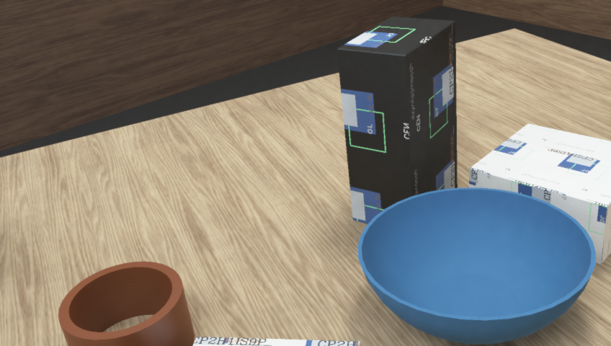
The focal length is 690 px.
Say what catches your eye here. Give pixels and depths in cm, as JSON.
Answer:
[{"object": "bowl", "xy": [476, 263], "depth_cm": 56.6}, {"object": "box", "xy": [399, 112], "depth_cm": 57.0}]

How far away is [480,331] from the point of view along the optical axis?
0.441m

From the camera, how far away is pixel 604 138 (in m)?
0.748

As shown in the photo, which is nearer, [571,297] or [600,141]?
[571,297]

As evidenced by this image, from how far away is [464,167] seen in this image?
2.378 ft

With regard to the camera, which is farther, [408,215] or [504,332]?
[408,215]

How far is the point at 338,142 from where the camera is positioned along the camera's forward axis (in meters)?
0.813

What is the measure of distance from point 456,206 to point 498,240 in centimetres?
4.4

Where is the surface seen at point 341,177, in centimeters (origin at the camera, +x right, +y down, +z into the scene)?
(3.9, 0.5, 73.5)

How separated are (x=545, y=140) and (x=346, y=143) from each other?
0.186 m

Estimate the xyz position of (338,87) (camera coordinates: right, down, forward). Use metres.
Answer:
(0.046, -0.120, 0.971)

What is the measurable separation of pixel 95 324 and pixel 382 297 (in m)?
0.231

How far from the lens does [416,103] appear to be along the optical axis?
57.4cm

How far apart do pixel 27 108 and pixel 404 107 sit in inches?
92.35

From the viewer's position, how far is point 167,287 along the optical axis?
1.765 ft

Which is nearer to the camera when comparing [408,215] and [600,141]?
[408,215]

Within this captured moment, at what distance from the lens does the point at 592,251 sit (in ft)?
1.577

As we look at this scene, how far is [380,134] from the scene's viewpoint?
23.29 inches
